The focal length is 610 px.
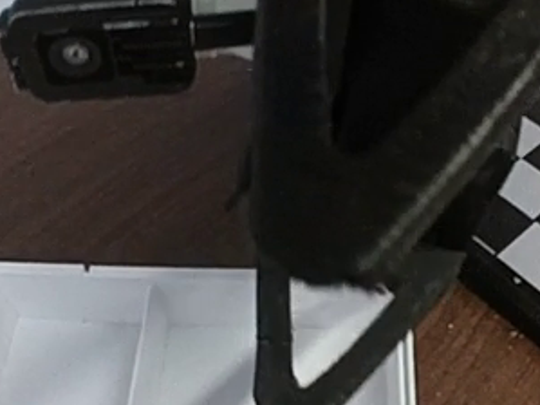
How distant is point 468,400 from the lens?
241mm

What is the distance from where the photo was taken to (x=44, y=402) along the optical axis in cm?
25.2

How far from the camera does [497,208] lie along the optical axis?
0.954 ft

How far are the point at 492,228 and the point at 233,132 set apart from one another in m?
0.164

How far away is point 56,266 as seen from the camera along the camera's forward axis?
0.835 ft

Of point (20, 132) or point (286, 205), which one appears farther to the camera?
point (20, 132)

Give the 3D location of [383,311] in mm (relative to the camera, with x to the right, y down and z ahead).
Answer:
(32, 31, 170)

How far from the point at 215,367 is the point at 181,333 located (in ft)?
0.079

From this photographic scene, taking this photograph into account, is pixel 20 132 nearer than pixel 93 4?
No

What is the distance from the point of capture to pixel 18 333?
277 mm

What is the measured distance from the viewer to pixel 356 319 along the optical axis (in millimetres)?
173

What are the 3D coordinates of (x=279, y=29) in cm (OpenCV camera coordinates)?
(0.1, -2.4, 8.1)

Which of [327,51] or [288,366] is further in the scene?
[288,366]

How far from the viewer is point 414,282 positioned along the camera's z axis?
17.7cm

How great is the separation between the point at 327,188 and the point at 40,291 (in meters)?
0.227

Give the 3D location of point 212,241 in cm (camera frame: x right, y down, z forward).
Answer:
(-3.0, 2.0, 31.1)

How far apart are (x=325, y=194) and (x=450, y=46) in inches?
1.57

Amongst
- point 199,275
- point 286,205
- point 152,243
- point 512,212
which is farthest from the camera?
point 152,243

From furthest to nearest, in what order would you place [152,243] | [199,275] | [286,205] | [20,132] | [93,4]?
[20,132]
[152,243]
[199,275]
[93,4]
[286,205]

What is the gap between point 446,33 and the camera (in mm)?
93

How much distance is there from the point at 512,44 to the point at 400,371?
16.0 cm

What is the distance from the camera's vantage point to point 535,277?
26.2 cm

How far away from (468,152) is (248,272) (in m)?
0.179
